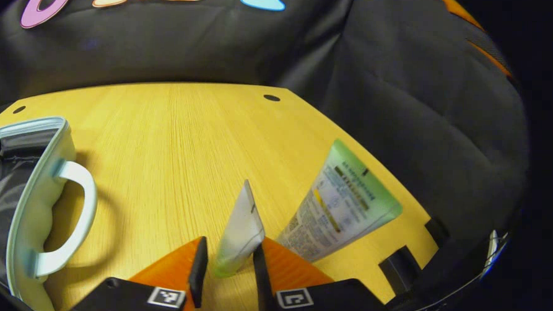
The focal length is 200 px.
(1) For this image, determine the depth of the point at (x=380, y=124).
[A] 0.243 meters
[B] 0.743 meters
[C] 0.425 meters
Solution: B
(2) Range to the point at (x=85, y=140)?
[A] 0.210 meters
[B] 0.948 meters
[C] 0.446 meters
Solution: A
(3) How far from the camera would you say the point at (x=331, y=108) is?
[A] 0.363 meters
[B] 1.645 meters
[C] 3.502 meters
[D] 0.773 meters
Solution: D
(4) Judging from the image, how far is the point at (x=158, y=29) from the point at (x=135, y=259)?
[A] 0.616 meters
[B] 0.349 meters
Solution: A
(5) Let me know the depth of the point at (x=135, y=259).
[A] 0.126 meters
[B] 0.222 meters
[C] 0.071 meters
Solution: A
